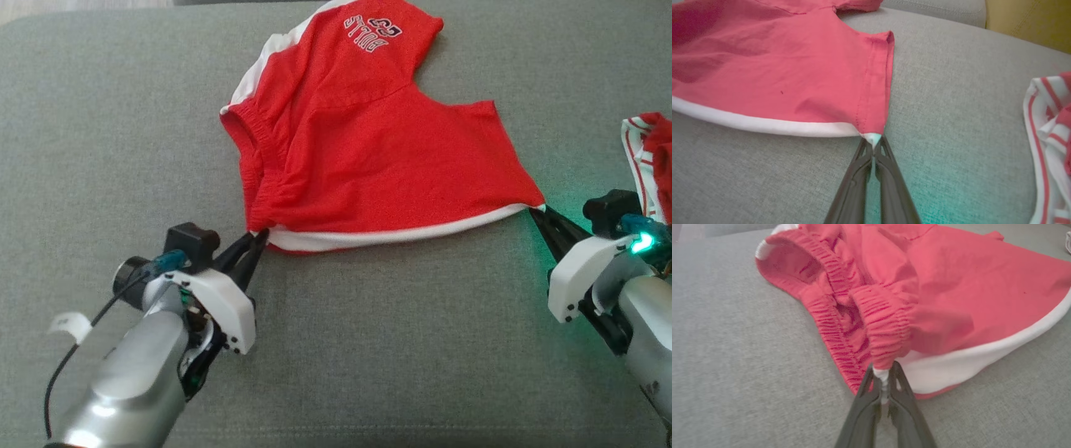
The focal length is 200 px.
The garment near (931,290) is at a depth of 17.6 cm.
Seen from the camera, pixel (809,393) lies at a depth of 12.0 cm.
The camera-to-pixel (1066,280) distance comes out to 19.8 cm.
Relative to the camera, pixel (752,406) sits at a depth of 11.3 cm.
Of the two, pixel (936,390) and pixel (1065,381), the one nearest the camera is pixel (936,390).
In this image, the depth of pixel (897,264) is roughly 13.8 cm.
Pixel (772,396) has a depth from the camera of 11.8 cm.
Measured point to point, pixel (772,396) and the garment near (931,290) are 15.0 cm apart.
